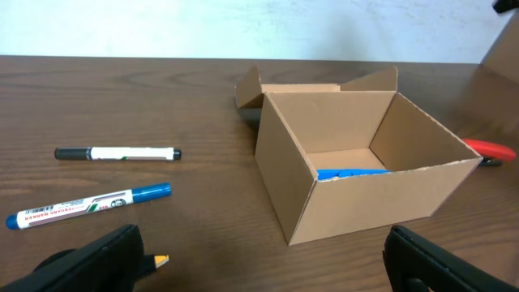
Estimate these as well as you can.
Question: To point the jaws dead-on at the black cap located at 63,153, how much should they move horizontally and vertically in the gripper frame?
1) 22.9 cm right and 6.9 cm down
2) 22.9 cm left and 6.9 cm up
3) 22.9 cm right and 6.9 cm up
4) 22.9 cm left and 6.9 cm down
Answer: 4

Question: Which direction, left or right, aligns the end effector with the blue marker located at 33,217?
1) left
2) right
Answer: 1

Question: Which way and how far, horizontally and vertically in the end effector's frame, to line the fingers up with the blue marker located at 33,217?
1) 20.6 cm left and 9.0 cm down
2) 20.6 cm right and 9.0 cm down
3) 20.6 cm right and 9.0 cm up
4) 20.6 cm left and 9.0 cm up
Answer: 1

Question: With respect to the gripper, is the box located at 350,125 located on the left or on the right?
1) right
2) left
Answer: 1

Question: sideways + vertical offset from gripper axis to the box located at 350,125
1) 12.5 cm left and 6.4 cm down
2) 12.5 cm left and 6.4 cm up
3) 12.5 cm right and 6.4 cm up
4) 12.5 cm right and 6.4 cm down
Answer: 4

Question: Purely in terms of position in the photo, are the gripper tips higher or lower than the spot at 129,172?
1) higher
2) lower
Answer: 2

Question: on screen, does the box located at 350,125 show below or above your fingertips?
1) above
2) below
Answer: 1

